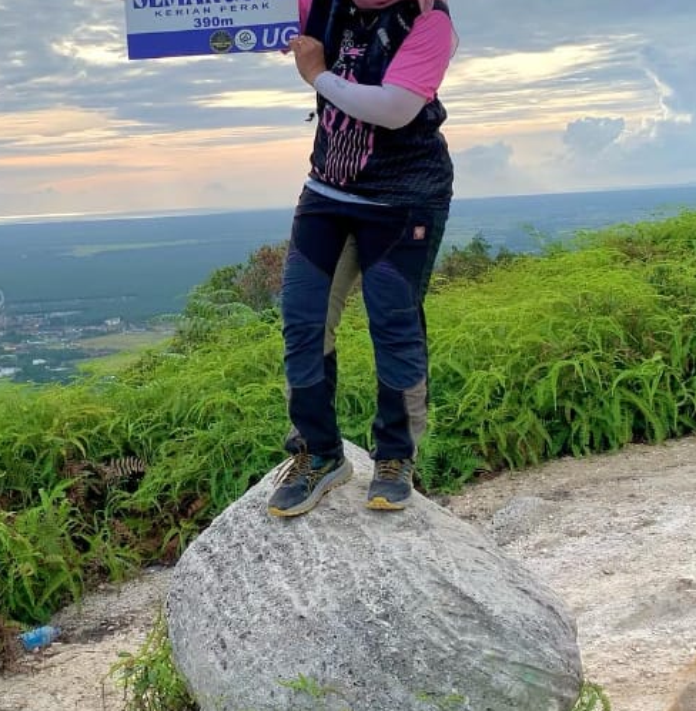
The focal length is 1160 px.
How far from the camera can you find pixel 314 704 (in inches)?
141

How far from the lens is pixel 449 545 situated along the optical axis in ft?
13.0

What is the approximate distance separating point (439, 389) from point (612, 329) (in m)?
1.26

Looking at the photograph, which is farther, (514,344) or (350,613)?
(514,344)

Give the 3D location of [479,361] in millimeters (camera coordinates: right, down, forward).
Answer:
(891, 33, 7964)

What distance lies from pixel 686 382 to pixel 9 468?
448 cm

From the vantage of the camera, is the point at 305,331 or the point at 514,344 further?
the point at 514,344

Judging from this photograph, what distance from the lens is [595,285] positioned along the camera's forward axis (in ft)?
28.4

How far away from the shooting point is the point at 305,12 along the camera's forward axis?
400 centimetres

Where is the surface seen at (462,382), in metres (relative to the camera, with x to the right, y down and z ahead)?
(0.77, 0.18, 7.93)

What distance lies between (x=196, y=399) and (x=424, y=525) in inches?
152

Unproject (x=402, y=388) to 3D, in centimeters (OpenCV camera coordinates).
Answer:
(19, 11, 400)

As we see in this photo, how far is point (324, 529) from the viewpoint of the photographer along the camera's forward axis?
400 centimetres

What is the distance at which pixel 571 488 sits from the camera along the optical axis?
7.17 m

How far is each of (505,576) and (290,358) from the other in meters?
1.02

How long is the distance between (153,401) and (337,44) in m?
4.37

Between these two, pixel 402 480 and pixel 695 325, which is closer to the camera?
pixel 402 480

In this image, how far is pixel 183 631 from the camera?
4.00 m

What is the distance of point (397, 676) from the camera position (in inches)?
141

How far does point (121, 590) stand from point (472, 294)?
451 centimetres

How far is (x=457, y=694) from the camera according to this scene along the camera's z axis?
3555mm
